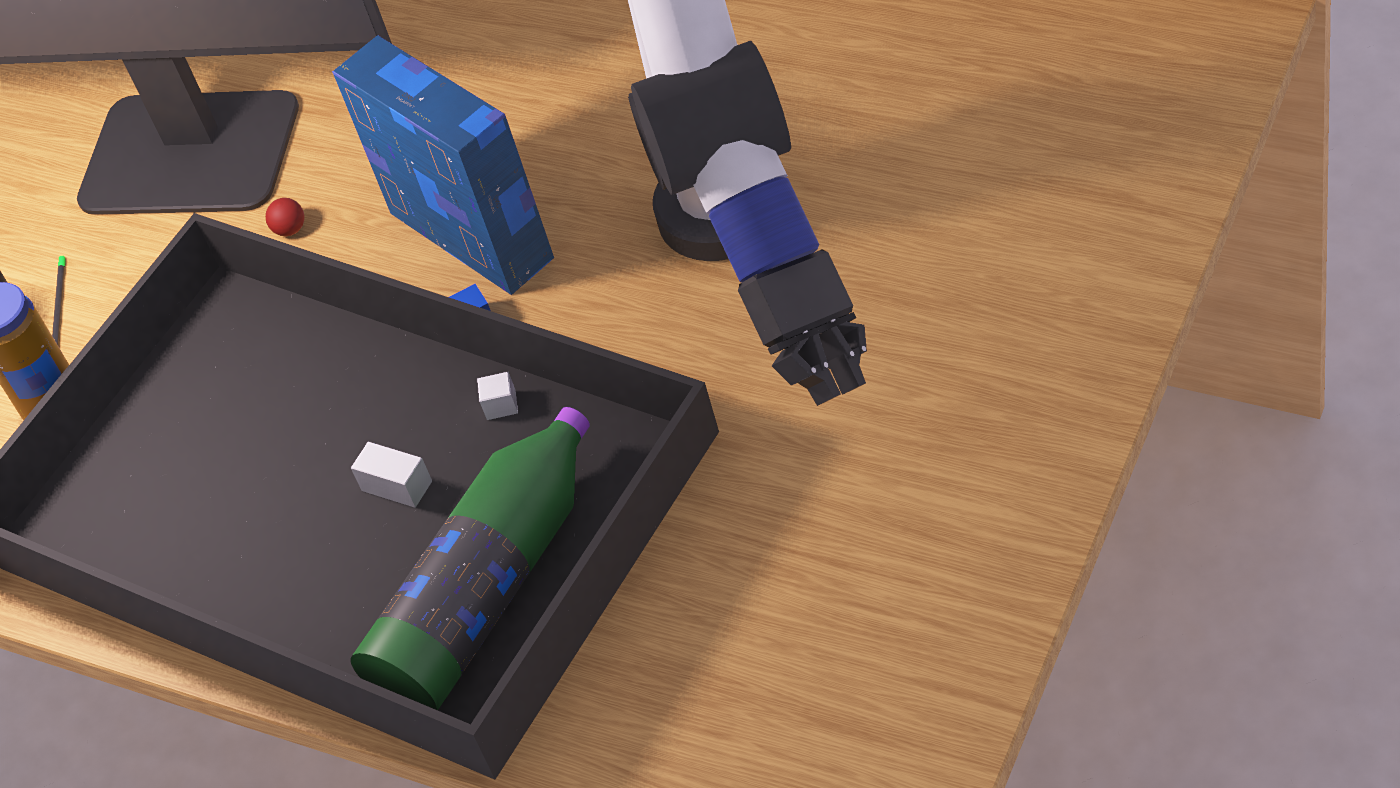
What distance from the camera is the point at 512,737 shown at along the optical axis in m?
2.179

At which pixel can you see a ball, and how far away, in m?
(284, 216), 2.594 m

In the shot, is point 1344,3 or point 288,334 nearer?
point 288,334

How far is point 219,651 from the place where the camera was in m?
2.281

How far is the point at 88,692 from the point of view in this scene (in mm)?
3184

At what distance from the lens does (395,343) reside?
2501 millimetres

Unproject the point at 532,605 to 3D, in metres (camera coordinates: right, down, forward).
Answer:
(-0.150, 0.189, 2.276)

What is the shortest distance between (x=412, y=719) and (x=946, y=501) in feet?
1.672

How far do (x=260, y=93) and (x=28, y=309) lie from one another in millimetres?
438

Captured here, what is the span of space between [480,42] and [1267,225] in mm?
904

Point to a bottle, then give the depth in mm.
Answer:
(474, 566), 2212 mm

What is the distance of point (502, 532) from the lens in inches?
87.88

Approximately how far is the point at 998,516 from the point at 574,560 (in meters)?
0.383

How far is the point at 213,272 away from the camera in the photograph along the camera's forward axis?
2605mm

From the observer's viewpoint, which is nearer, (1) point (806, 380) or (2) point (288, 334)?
(1) point (806, 380)

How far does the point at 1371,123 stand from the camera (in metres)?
3.380

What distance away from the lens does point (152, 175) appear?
8.868ft

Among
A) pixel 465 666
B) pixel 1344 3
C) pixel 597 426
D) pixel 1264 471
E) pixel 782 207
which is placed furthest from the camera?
pixel 1344 3

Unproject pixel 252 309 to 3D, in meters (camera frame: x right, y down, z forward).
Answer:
(-0.451, -0.085, 2.565)
